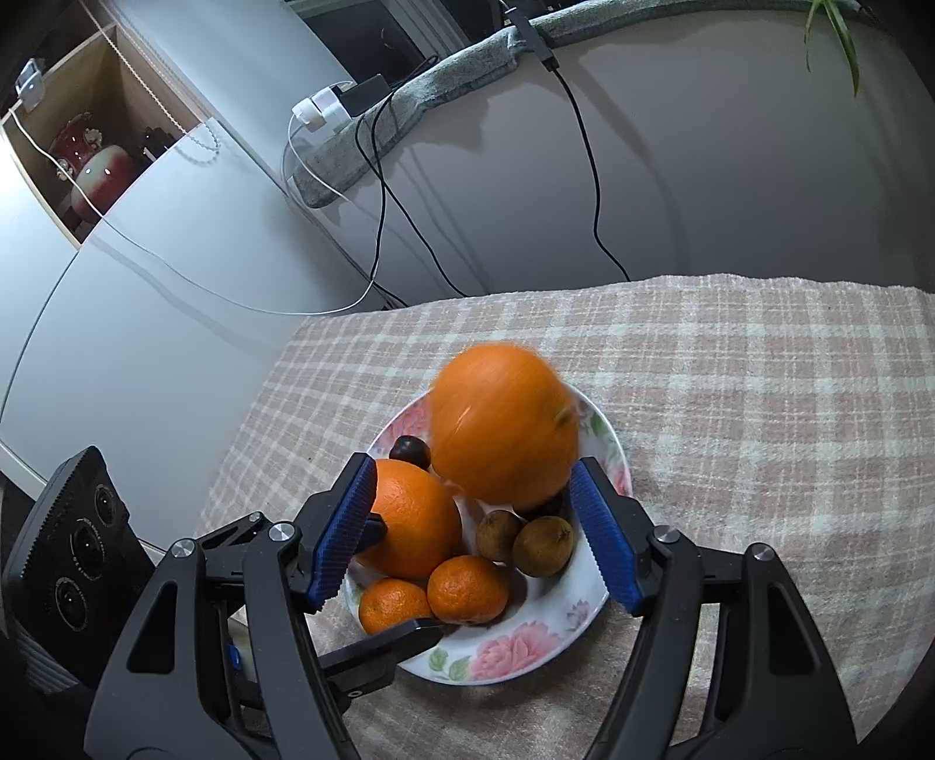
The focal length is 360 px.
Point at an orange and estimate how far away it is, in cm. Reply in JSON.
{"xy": [504, 418], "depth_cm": 12.8}
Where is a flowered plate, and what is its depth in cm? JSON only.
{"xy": [547, 613], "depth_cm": 12.9}
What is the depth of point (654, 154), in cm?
26.6
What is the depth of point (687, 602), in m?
0.049
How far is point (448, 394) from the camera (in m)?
0.141
